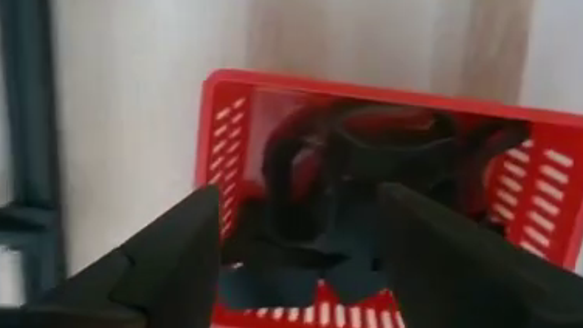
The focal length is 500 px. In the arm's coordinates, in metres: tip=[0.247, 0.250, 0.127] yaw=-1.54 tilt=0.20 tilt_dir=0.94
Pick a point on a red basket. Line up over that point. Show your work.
Red basket: pixel (543, 178)
Going straight down, the gripper lands at: (325, 93)
Gap right in the image ≈ 0.095 m
Gap up in the image ≈ -0.032 m
Image right, in the arm's axes = (cos(yaw), sin(yaw)) = (cos(-1.54), sin(-1.54)) = (0.031, -1.000)
Image up, in the arm's axes = (-sin(yaw), cos(yaw)) = (1.000, 0.031)
Move = gap right · image right + gap up · image up = 0.095 · (0.031, -1.000) + (-0.032) · (1.000, 0.031) = (-0.029, -0.096) m
New position = tip + move = (0.247, 0.250) + (-0.029, -0.096) = (0.218, 0.154) m
Length of the move = √((-0.029)² + (-0.096)²) = 0.100 m
Lined up before the move (within 0.02 m)? 0.100 ≥ 0.02, so no
